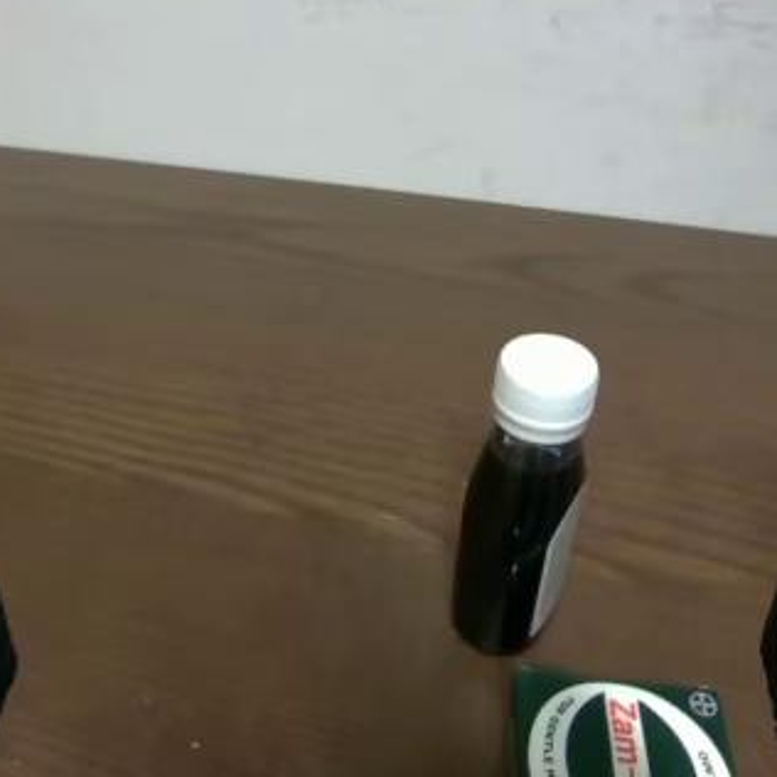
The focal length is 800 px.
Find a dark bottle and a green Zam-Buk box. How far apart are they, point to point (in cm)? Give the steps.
Dark bottle: pixel (524, 485), depth ~ 24.3 cm
Green Zam-Buk box: pixel (601, 729), depth ~ 22.8 cm
Difference in the image plane ~ 7.0 cm
Depth difference = 24.3 - 22.8 = 1.5 cm
Straight-line distance = sqrt(difference in the image plane**2 + depth difference**2) = sqrt(7.0**2 + 1.5**2) = 7.2 cm
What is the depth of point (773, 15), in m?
0.501
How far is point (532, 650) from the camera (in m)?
0.282
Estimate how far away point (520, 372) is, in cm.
23.0
